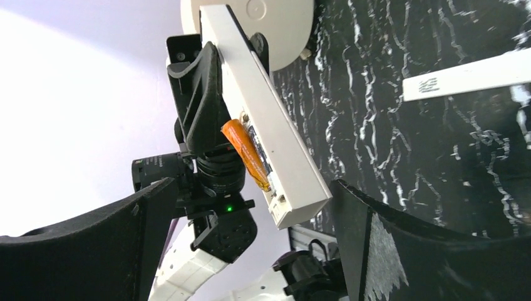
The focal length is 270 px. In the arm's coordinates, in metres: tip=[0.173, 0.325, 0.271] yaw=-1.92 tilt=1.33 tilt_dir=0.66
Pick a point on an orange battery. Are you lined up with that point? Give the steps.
Orange battery: at (246, 153)
Going straight down, the gripper lands: right of the image
Offset right in the image ≈ 0.003 m
Offset up in the image ≈ 0.019 m
Image right, in the arm's axes = (cos(yaw), sin(yaw)) = (cos(-1.92), sin(-1.92)) = (-0.342, -0.940)
Image up, in the arm's axes = (-sin(yaw), cos(yaw)) = (0.940, -0.342)
Move = offset right × image right + offset up × image up = 0.003 × (-0.342, -0.940) + 0.019 × (0.940, -0.342) = (0.017, -0.009) m
New position = tip + move = (0.173, 0.325) + (0.017, -0.009) = (0.190, 0.316) m
Distance to move = √(0.017² + (-0.009)²) = 0.019 m
Lined up (within 0.02 m)? 0.019 < 0.02, so yes
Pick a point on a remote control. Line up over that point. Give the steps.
Remote control: at (263, 106)
Going straight down, the gripper lands: right of the image
Offset right in the image ≈ -0.002 m
Offset up in the image ≈ 0.042 m
Image right, in the arm's axes = (cos(yaw), sin(yaw)) = (cos(-1.92), sin(-1.92)) = (-0.342, -0.940)
Image up, in the arm's axes = (-sin(yaw), cos(yaw)) = (0.940, -0.342)
Move = offset right × image right + offset up × image up = -0.002 × (-0.342, -0.940) + 0.042 × (0.940, -0.342) = (0.040, -0.012) m
New position = tip + move = (0.173, 0.325) + (0.040, -0.012) = (0.213, 0.313) m
Distance to move = √(0.040² + (-0.012)²) = 0.042 m
Lined up to begin with (within 0.02 m)? 0.042 ≥ 0.02, so no
